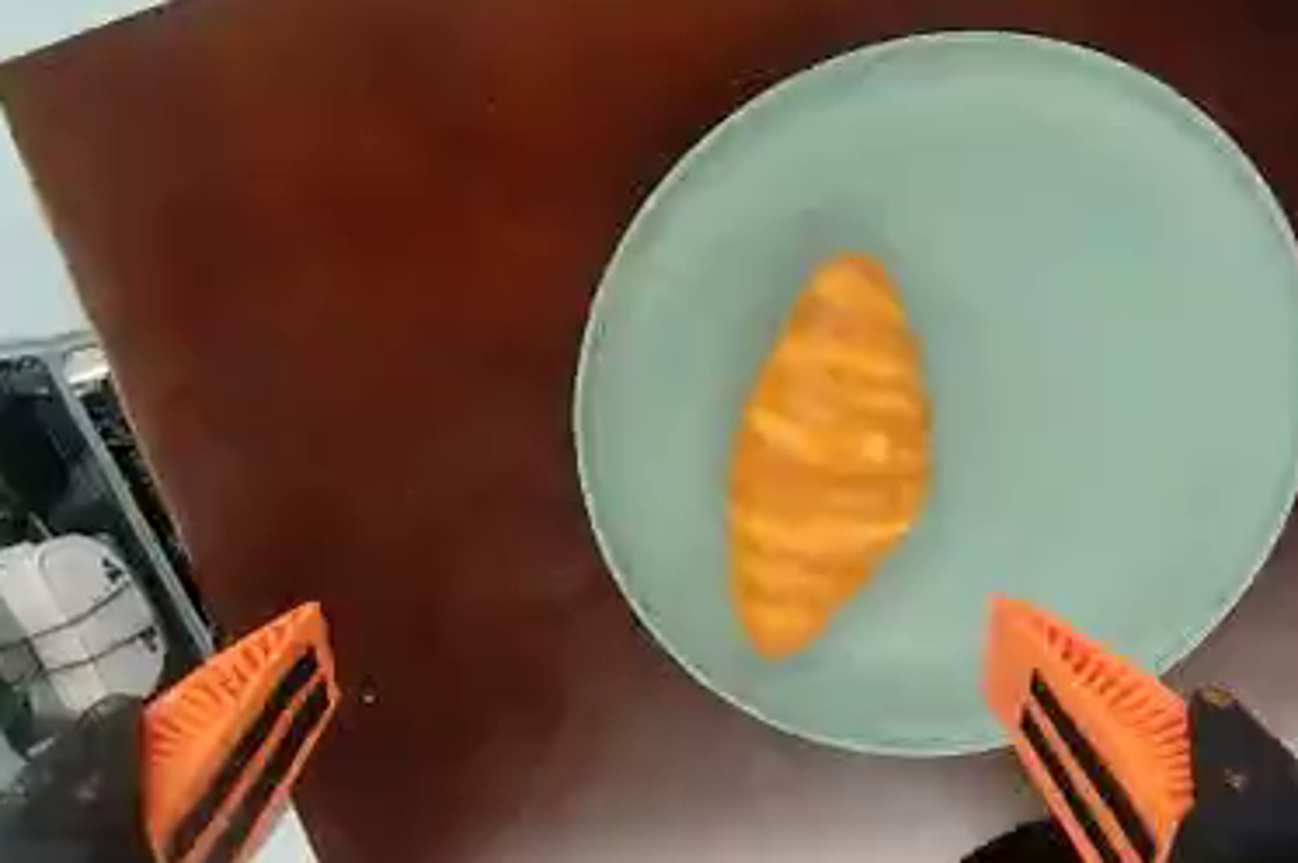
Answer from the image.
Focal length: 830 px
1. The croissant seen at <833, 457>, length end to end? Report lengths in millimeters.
126 mm.
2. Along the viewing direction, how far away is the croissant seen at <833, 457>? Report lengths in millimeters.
270 mm.
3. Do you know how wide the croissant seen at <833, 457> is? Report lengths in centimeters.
6 cm.
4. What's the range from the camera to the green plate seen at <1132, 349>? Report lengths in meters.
0.29 m.
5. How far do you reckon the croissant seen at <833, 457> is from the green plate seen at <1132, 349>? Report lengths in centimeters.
12 cm.
